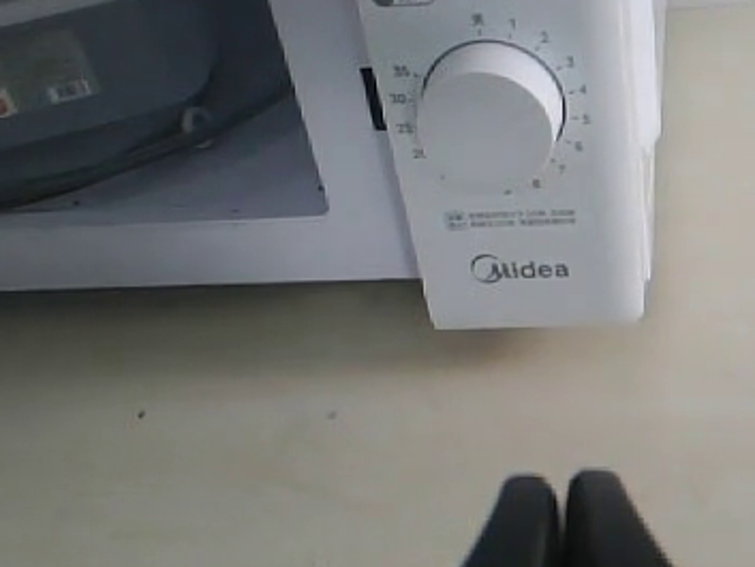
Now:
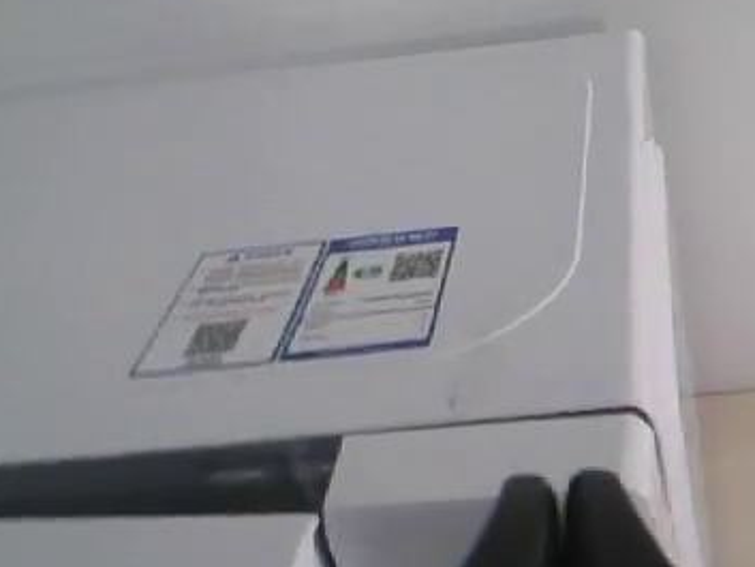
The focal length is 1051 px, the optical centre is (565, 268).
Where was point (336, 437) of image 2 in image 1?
out of view
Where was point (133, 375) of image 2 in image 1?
out of view
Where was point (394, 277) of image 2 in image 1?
out of view
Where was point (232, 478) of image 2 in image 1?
out of view
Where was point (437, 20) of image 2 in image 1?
out of view
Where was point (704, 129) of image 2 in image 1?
out of view
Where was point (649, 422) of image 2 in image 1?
out of view
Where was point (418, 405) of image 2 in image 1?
out of view
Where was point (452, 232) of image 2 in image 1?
out of view
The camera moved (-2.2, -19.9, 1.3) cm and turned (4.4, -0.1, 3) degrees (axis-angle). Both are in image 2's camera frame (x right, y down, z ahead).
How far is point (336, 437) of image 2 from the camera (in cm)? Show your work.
In image 1: out of view, so can't triangulate
Estimated depth ≈ 27.4 cm
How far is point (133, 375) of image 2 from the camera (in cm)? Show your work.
In image 1: out of view, so can't triangulate
Estimated depth ≈ 31.2 cm
